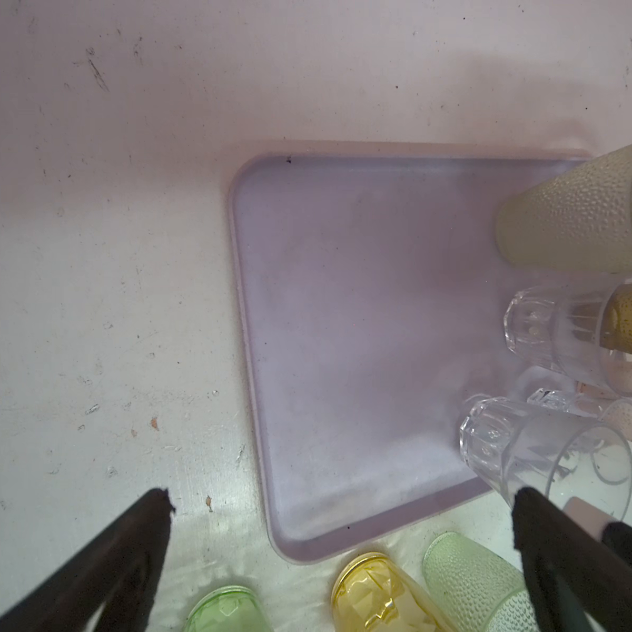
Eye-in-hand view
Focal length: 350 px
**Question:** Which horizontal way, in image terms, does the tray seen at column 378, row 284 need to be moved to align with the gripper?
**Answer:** Left

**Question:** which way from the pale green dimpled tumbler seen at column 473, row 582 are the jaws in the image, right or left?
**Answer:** Left

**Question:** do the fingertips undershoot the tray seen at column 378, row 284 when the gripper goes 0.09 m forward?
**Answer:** Yes

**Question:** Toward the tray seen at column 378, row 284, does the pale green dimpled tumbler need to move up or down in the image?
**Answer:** Up

